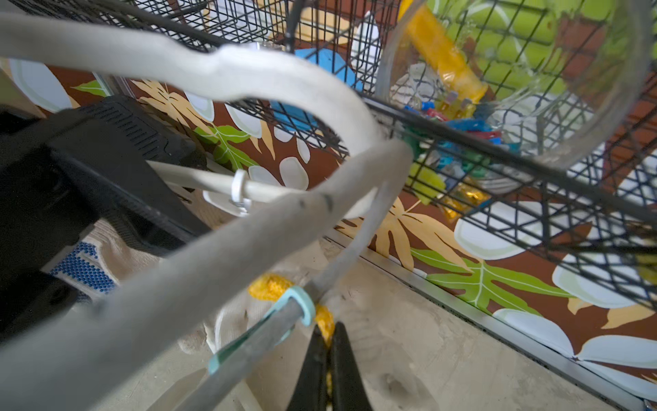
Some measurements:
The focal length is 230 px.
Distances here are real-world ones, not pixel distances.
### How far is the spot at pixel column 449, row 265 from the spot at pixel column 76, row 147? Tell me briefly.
Close to 39.9 cm.

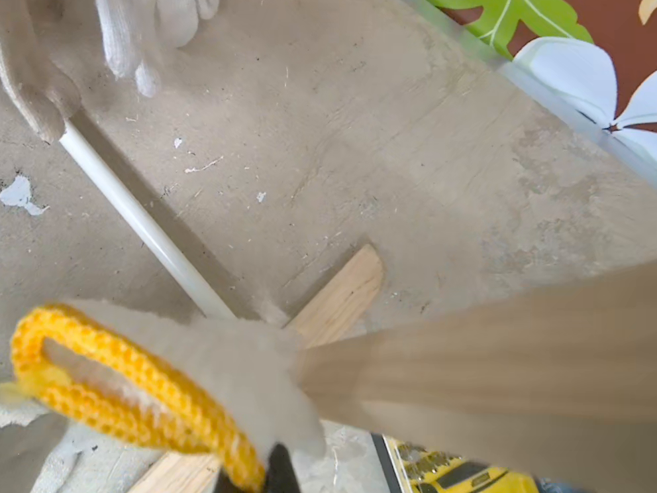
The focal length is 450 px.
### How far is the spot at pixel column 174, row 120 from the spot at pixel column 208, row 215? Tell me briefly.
Close to 7.2 cm.

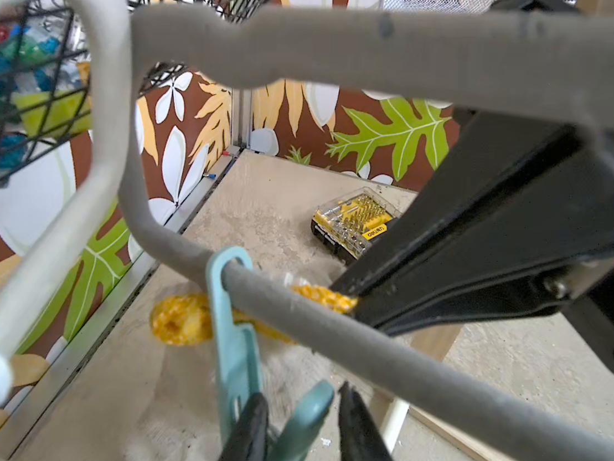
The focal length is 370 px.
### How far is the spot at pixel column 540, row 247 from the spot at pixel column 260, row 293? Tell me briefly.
Close to 6.4 cm.

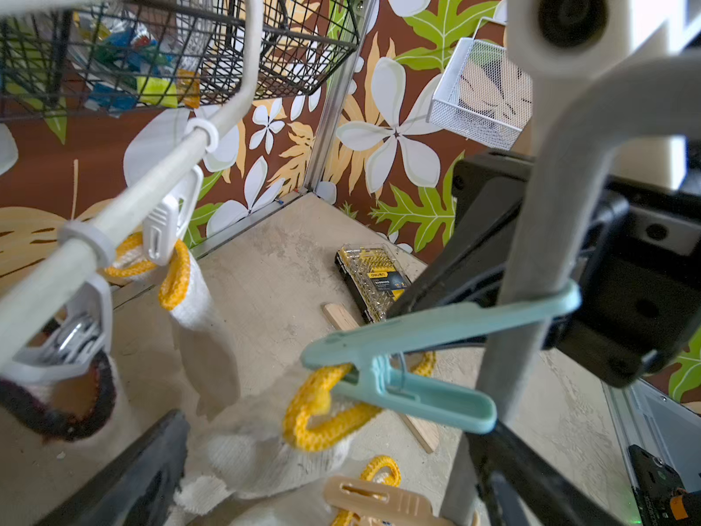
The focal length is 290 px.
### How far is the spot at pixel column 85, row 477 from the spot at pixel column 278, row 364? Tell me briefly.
Close to 19.9 cm.

